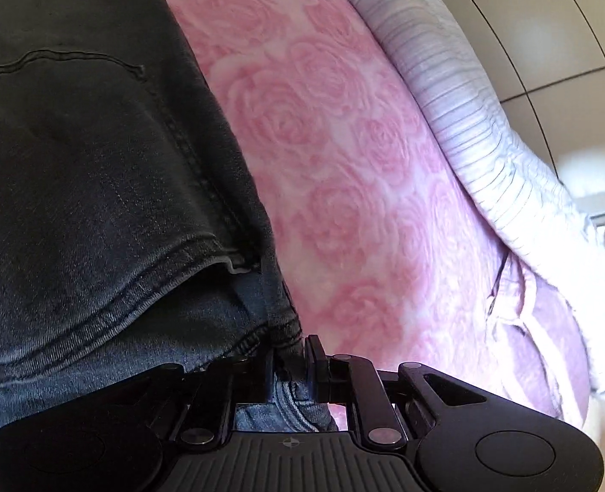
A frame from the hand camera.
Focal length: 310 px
additional distance the spot at <497, 78> beyond the blanket at <356, 177> - 99.2cm
the spot at <355, 116> depth (from camera) - 29.6cm
the spot at <554, 333> distance from viewpoint - 39.7cm
far object the spot at <214, 72> vs the spot at <458, 133> - the spot at <458, 133>
the spot at <393, 17>/the spot at <490, 256> closer to camera - the spot at <393, 17>
